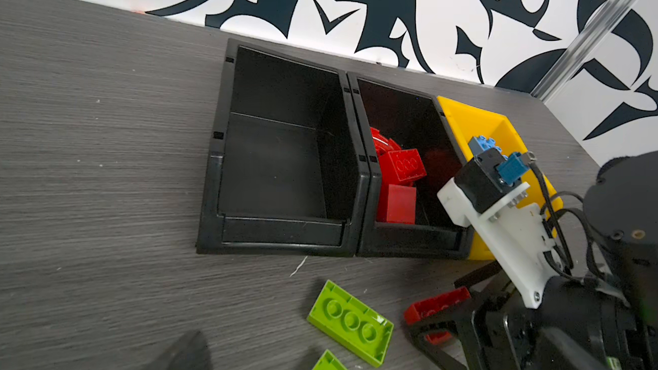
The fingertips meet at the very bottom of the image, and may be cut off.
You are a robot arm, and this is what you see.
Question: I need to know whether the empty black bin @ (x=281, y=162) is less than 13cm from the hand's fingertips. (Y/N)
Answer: N.

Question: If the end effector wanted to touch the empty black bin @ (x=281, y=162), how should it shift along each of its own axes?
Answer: 8.8cm left, 7.4cm down, 25.5cm forward.

